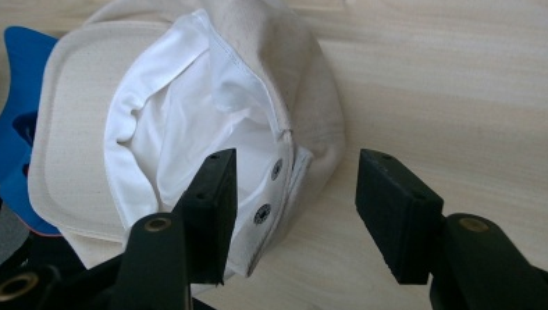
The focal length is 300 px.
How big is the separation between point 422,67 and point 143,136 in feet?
0.710

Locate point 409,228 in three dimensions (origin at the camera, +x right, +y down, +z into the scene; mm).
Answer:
(33, 18, 73)

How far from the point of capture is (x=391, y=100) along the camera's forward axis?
0.197m

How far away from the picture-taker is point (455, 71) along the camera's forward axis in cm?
18.4

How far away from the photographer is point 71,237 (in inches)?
8.74

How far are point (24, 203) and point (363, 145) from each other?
1.014 feet

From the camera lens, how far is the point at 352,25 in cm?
20.9

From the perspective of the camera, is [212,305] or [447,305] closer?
[447,305]

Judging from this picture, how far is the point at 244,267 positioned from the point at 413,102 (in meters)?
0.155

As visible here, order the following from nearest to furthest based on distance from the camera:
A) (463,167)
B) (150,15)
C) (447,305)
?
(447,305) < (463,167) < (150,15)

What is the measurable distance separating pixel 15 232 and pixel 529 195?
1.904 meters

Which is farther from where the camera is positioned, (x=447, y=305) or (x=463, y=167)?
(x=463, y=167)

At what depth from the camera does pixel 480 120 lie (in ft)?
0.583

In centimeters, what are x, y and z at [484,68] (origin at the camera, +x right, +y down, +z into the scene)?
(12.5, -5.1, 17.8)

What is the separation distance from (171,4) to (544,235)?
276 mm

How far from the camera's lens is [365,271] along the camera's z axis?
198 millimetres

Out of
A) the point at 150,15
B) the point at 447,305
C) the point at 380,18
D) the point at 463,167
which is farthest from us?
the point at 150,15

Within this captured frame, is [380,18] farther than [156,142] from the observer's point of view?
No

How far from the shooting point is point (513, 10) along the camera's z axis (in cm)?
17.4

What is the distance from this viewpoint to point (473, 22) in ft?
0.594

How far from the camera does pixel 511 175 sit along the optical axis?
171 mm

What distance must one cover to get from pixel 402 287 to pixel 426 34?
160 mm

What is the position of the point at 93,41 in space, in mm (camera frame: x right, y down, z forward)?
(-145, -92, 240)
